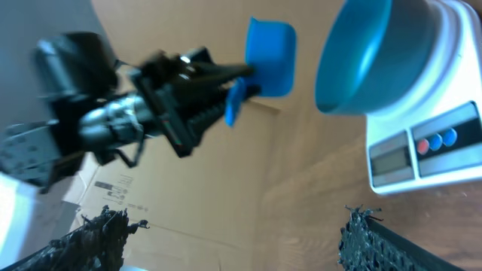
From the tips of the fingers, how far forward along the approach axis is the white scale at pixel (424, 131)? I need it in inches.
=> 6.1
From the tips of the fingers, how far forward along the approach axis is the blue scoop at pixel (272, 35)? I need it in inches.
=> 7.1
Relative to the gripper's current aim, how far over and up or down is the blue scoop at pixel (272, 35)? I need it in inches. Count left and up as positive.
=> -1.2, 2.4
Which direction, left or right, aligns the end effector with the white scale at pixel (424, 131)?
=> right
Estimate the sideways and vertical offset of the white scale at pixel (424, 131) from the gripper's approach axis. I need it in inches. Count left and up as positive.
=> -7.4, -1.1
